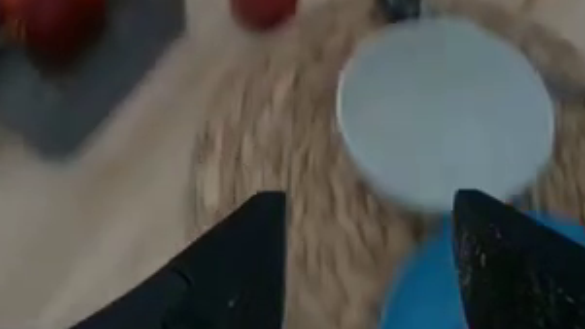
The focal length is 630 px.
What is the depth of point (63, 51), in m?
0.522
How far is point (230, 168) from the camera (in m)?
0.487
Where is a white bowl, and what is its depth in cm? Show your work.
Position in the image: (442, 92)
Endpoints: (343, 136), (547, 89)
Size in the image = sqrt((547 - 343)^2 + (136 - 89)^2) = 209 px
Actual size ≈ 15.1 cm
Depth = focal length * actual size / size in the image = 630 * 15.1 / 209 = 45.5 cm
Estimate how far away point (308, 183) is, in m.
0.484
